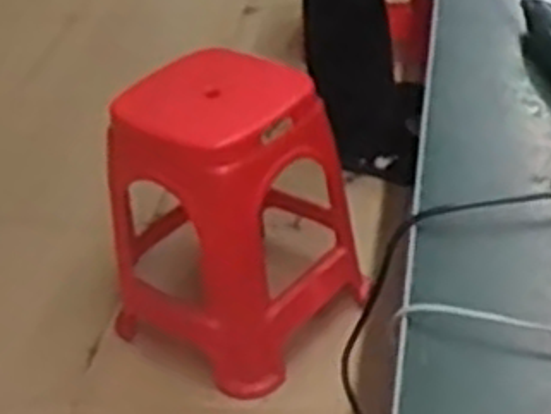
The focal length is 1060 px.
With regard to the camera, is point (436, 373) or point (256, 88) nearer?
point (436, 373)

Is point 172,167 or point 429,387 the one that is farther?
point 172,167

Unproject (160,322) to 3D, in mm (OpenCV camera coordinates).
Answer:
(-197, 198, 1838)

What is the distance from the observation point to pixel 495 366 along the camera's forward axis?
62.9cm

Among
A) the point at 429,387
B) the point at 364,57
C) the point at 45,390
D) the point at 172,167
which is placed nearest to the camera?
the point at 429,387

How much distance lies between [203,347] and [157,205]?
1.733 feet

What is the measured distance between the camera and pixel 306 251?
208.3 centimetres

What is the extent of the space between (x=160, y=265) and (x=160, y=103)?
0.438 metres

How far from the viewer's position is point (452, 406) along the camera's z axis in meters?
0.606

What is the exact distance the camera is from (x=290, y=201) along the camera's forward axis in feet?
6.199

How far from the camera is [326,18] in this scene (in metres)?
2.208

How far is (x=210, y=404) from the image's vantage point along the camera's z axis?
5.686 ft

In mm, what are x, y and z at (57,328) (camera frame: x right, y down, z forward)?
(-385, 216, 1903)

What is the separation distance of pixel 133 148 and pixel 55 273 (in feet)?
1.321

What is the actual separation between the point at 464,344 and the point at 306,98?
1023mm

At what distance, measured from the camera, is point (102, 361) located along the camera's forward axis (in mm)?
1871

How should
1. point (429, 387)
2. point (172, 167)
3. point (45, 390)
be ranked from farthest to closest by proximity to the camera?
point (45, 390)
point (172, 167)
point (429, 387)

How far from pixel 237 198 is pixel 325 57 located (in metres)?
0.679

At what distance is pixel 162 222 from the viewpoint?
2005mm

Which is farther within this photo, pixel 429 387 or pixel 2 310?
pixel 2 310

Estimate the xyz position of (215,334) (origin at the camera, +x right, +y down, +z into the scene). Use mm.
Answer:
(-98, 208, 1744)

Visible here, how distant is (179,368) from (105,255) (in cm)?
26.0

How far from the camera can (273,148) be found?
1.644m
